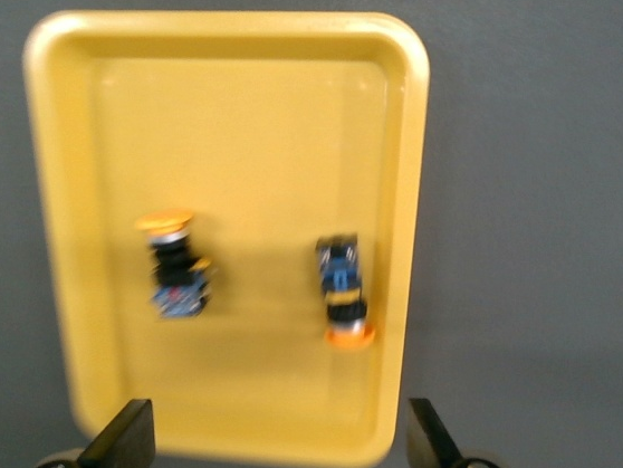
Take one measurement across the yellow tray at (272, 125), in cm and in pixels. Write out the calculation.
Physical size: about 27.1 cm
Edge pixels: (48, 236), (412, 242)
Apparent size = sqrt((412 - 48)^2 + (242 - 236)^2) = 364 px
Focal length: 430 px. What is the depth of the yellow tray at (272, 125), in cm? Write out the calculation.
Depth = focal length * physical size / apparent size = 430 * 27.1 / 364 = 32.0 cm
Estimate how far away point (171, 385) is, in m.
0.39
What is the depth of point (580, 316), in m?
0.33
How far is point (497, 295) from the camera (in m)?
0.33
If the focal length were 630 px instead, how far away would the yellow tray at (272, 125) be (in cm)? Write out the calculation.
Depth = focal length * physical size / apparent size = 630 * 27.1 / 364 = 46.9 cm
